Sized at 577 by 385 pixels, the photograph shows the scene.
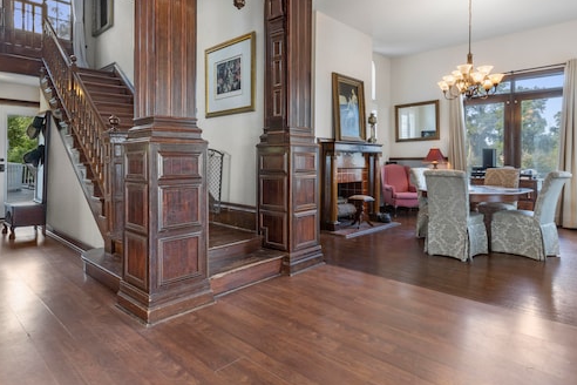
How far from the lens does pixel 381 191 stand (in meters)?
6.88

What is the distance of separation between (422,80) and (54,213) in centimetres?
716

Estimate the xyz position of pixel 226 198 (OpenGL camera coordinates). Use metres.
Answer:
(-0.80, -0.07, -4.62)

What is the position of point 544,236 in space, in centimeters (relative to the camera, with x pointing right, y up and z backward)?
(278, -47, -388)

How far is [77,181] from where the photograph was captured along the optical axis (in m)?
4.51

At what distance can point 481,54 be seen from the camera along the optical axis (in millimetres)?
6523

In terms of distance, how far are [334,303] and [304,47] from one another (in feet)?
7.99

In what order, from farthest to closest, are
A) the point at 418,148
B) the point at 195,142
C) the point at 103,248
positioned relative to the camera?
the point at 418,148
the point at 103,248
the point at 195,142

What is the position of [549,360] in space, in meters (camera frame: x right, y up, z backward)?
(1.39, -0.89, -1.94)

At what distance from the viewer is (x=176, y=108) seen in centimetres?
254

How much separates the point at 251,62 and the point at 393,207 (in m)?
4.28

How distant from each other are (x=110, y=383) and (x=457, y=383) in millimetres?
1663

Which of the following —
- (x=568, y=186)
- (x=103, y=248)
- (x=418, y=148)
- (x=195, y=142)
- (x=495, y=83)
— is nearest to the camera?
(x=195, y=142)

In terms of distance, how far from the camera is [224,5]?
447 cm

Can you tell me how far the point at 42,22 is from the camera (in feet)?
19.9

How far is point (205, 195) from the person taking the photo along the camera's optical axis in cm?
267

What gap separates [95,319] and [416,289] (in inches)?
95.9

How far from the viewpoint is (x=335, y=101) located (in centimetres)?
545

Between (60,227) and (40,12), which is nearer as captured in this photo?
(60,227)

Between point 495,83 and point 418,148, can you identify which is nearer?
point 495,83

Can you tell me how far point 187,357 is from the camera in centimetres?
199

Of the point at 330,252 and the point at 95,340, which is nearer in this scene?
the point at 95,340

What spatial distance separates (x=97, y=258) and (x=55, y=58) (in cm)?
377
